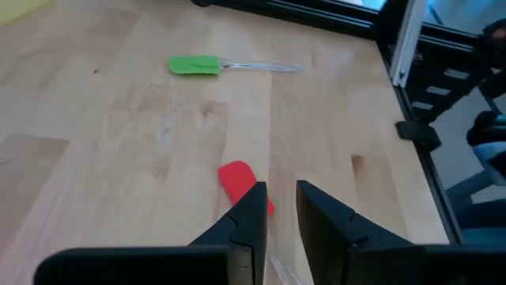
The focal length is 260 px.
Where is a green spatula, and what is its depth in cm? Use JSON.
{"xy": [185, 64], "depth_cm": 30.9}
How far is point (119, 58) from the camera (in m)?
0.30
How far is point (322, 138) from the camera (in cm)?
29.3
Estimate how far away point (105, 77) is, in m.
0.28
